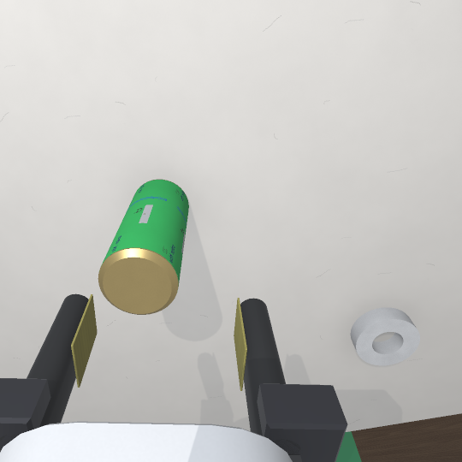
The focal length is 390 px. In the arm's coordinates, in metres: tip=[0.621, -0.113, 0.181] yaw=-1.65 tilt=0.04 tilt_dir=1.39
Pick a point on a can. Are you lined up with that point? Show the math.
Can: pixel (147, 251)
Spot straight below the gripper: (190, 164)
Gap right in the image ≈ -0.020 m
Gap up in the image ≈ -0.015 m
Image right, in the arm's axes = (cos(yaw), sin(yaw)) = (cos(-1.65), sin(-1.65)) = (-0.079, -0.997)
Image up, in the arm's axes = (-sin(yaw), cos(yaw)) = (0.997, -0.079)
Move = gap right * image right + gap up * image up = -0.020 * (-0.079, -0.997) + (-0.015) * (0.997, -0.079) = (-0.013, 0.021) m
New position = tip + move = (0.621, -0.113) + (-0.013, 0.021) = (0.608, -0.092) m
Length of the move = sqrt((-0.013)^2 + 0.021^2) = 0.025 m
Lined up (within 0.02 m)? 0.025 >= 0.02, so no
